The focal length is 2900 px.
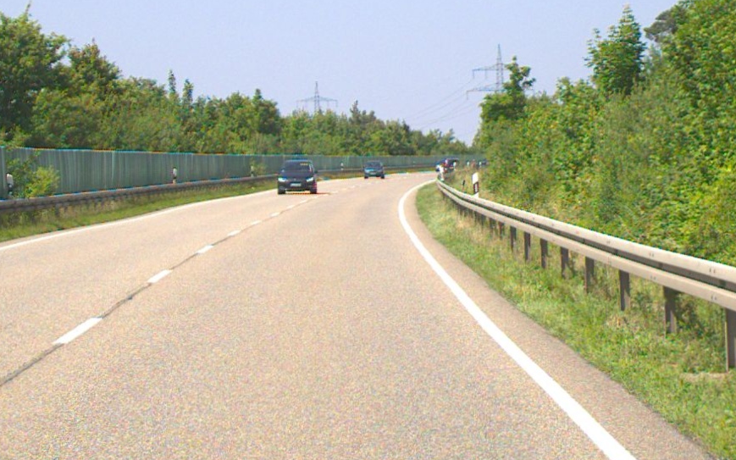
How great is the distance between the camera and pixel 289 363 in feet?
72.1

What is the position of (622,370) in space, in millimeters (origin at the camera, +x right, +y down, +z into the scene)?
(1845, 1012, 21029)

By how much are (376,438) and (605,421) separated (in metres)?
1.68

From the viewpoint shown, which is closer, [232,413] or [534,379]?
[232,413]

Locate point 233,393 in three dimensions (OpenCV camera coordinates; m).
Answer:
(-0.89, 1.08, 19.26)

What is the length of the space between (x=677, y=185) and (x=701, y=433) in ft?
108

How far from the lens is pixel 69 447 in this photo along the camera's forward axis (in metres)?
15.5

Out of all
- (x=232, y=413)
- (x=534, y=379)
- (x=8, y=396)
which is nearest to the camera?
(x=232, y=413)

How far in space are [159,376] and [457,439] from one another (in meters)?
4.81

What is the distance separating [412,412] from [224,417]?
1206 mm

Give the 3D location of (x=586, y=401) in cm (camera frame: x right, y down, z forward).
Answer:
(141, 109, 1870)

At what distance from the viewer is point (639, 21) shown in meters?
64.4

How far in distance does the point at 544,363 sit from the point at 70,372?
3638mm

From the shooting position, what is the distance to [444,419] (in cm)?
1735

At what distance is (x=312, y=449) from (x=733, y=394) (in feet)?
13.6

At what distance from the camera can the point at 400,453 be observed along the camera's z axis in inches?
606

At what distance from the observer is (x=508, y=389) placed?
64.4 ft

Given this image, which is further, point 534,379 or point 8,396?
point 534,379

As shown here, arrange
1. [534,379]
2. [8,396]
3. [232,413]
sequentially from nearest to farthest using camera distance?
[232,413]
[8,396]
[534,379]

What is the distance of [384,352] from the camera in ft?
75.9

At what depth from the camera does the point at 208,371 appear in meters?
21.0

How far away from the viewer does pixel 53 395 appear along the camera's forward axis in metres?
19.0
